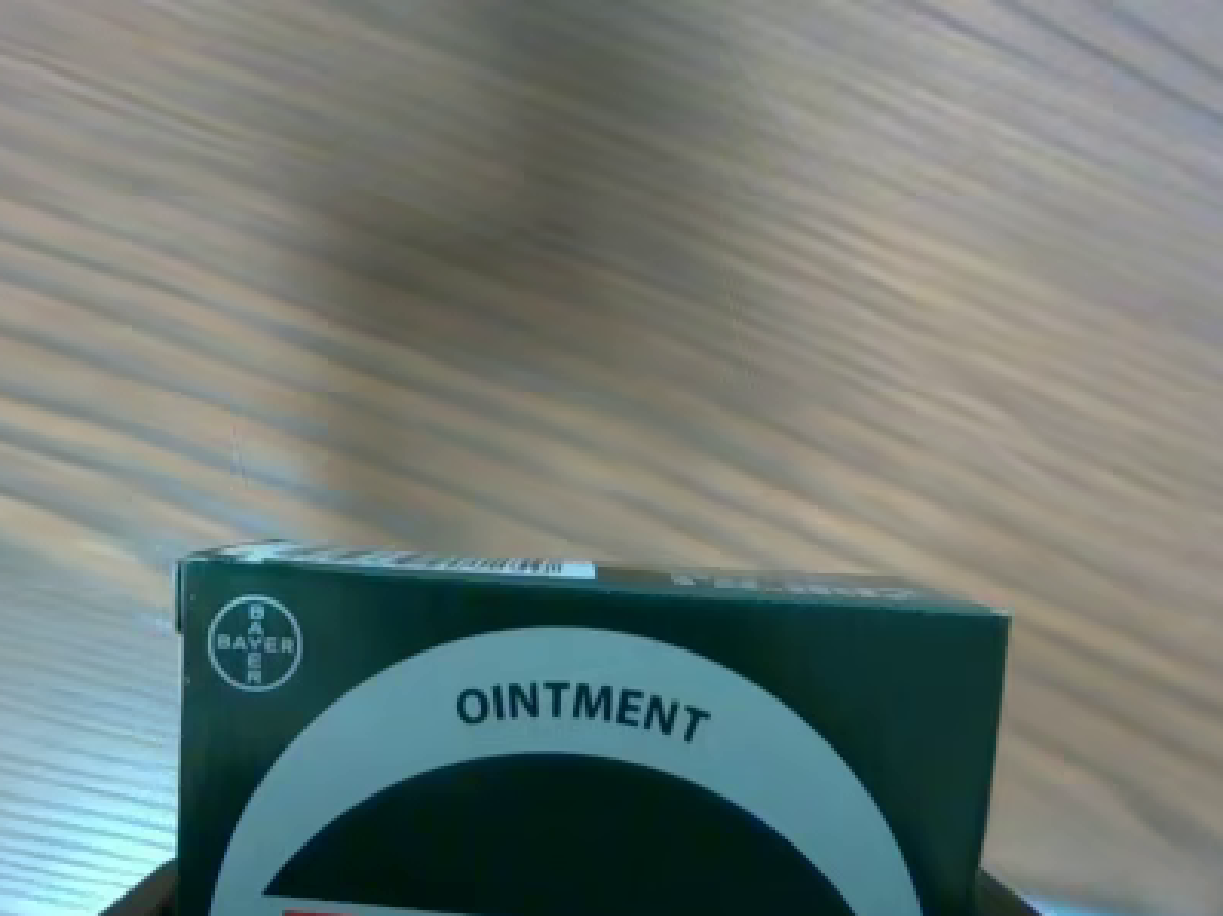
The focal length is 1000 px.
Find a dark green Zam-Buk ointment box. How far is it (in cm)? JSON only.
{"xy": [580, 825], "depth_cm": 7.7}
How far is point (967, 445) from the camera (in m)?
0.258
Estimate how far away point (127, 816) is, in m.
0.220
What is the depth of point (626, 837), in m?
0.076
